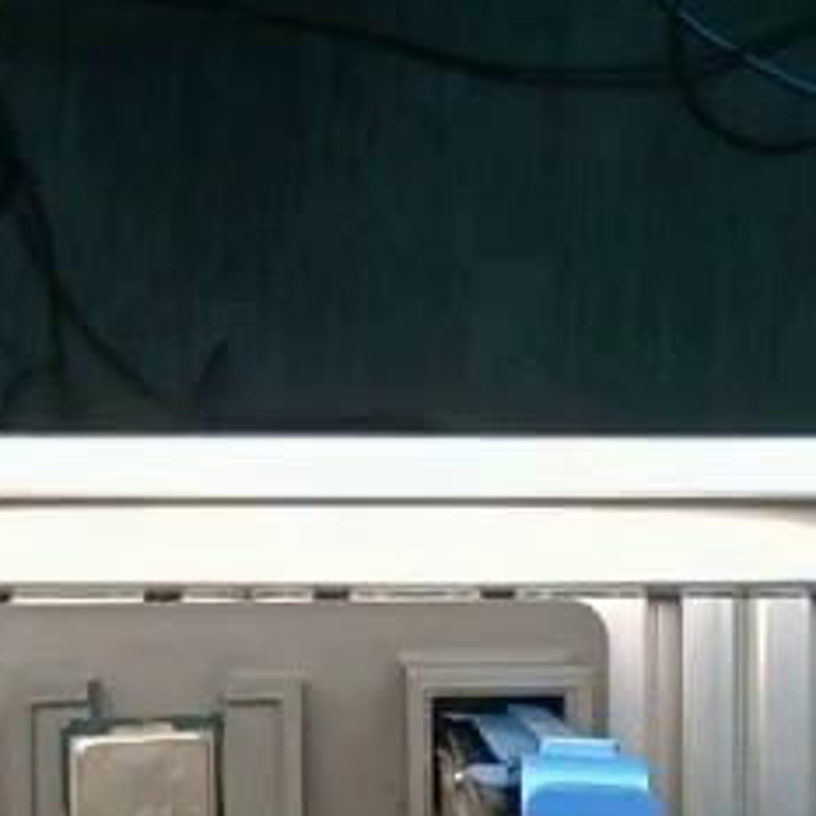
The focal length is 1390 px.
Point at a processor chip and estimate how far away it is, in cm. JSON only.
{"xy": [141, 775], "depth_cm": 31.1}
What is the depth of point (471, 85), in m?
1.176
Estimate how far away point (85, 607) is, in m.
0.320
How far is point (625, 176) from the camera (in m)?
1.181
